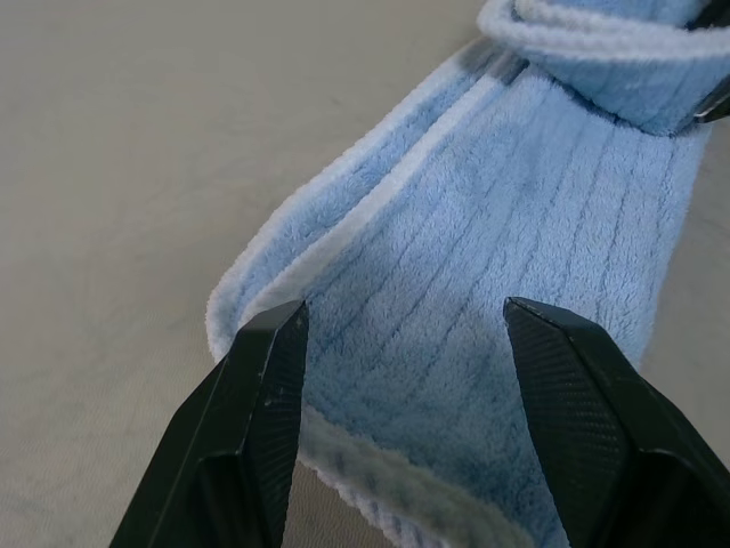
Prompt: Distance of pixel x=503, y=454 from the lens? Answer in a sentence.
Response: Relative to the camera, pixel x=503, y=454 sits at a depth of 9.7 cm.

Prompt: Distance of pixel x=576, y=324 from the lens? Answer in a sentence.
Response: The distance between the camera and pixel x=576, y=324 comes out to 7.9 cm.

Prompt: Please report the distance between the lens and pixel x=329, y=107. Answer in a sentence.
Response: The distance between the camera and pixel x=329, y=107 comes out to 19.2 cm.

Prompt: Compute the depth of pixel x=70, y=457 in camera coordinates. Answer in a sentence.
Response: The z-distance from the camera to pixel x=70, y=457 is 11.3 cm.

